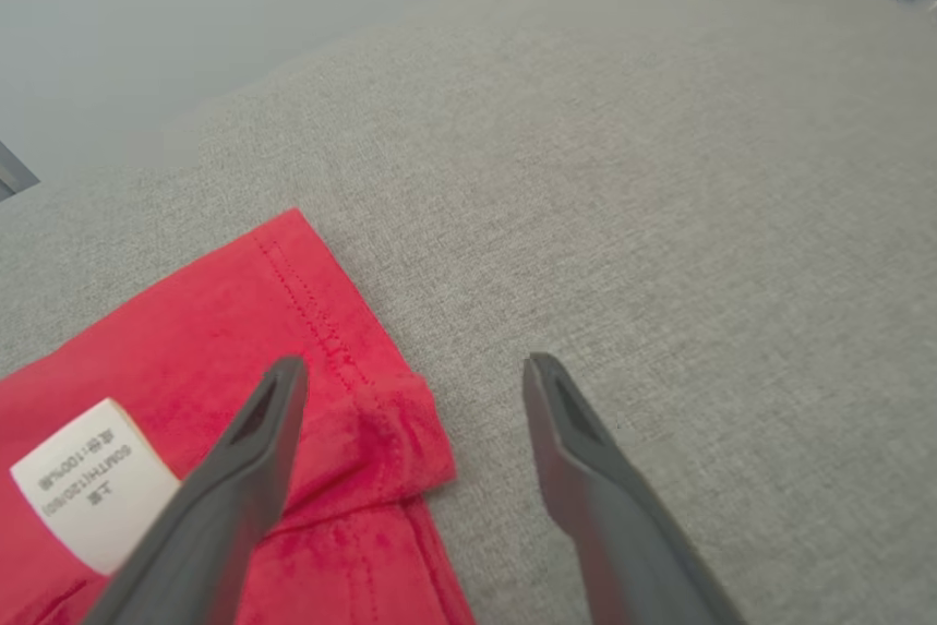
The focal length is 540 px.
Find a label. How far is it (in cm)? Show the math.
Position in the image: (92, 481)
Endpoints: (49, 529), (153, 447)
Span in pixels = √((153 − 49)² + (529 − 447)²) = 132 px
Actual span ≈ 2.5 cm
Distance = focal length × actual span / span in pixels = 540 × 2.5 / 132 = 10.2 cm
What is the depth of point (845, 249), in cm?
13.7
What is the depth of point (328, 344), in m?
0.148
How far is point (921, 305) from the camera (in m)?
0.123
